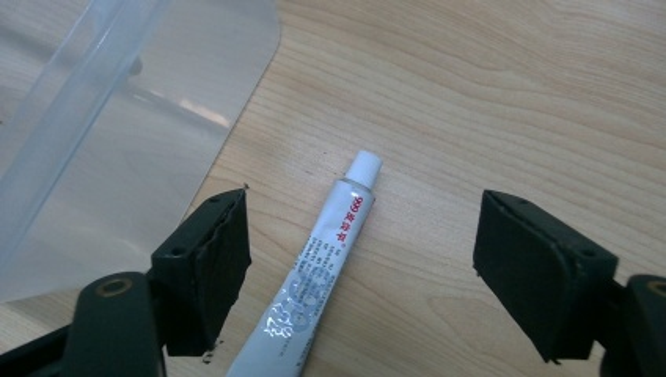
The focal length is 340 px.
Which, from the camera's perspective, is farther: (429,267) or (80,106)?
(429,267)

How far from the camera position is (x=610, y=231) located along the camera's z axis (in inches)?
6.85

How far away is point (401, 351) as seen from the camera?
166 mm

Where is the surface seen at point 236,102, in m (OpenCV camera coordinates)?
(-0.054, -0.048, 0.191)

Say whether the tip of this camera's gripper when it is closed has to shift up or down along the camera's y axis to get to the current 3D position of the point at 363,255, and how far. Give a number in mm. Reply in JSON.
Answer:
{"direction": "down", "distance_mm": 28}

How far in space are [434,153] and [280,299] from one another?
4.29 inches

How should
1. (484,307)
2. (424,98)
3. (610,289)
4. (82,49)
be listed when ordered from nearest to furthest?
1. (610,289)
2. (82,49)
3. (484,307)
4. (424,98)

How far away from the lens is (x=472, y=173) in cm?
18.1

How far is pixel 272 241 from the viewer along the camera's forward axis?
0.18 metres

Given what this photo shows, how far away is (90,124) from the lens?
9.2cm

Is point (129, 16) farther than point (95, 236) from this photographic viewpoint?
No

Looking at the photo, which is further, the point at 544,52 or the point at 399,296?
the point at 544,52

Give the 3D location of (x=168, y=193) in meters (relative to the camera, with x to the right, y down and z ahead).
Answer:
(-0.088, 0.003, 0.183)

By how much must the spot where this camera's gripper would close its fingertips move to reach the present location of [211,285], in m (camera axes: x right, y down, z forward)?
(-0.034, 0.014, -0.040)

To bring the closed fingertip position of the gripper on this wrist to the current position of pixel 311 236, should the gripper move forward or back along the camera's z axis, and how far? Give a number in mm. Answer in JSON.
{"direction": "forward", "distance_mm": 49}

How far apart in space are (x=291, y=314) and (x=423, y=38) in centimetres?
16.6

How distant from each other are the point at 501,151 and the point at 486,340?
0.10 m

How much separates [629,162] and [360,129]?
0.14 metres

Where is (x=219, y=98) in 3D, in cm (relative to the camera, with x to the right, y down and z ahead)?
(-6.4, -5.1, 19.2)

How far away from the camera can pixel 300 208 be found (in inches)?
7.11

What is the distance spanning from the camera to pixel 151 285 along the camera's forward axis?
66 mm

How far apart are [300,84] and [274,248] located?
0.09m

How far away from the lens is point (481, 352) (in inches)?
6.50

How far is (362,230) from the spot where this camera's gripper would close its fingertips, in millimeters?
67

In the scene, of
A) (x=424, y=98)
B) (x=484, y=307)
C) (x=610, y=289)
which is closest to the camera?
(x=610, y=289)

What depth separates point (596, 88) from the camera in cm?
18.7

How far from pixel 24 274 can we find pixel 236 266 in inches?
6.45
